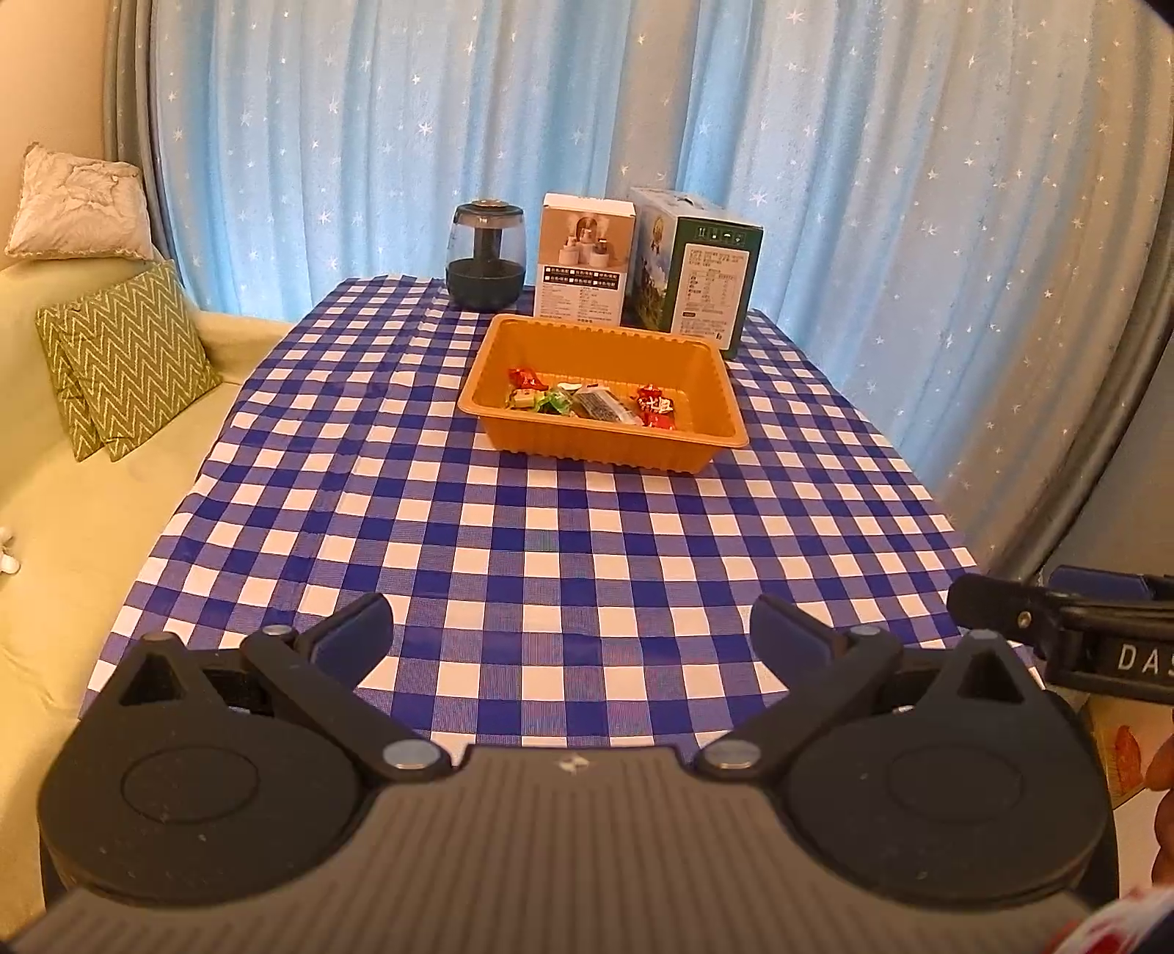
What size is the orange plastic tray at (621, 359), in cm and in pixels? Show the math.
Actual size: about 27.1 cm
Edges: (468, 377), (738, 410)
Size in the image = sqrt((738 - 468)^2 + (410 - 377)^2) = 272 px
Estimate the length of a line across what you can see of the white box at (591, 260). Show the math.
Actual size: about 13.2 cm
Edges: (538, 255), (628, 265)
Size in the image = sqrt((628 - 538)^2 + (265 - 255)^2) = 91 px
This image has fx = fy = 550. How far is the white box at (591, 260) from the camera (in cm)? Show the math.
Distance = focal length * actual size / size in the image = 550 * 13.2 / 91 = 79.8 cm
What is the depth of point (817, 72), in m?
0.70
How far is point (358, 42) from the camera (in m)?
0.82
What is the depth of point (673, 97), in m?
0.76
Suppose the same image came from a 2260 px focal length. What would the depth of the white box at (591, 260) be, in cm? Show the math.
Distance = focal length * actual size / size in the image = 2260 * 13.2 / 91 = 327.8 cm
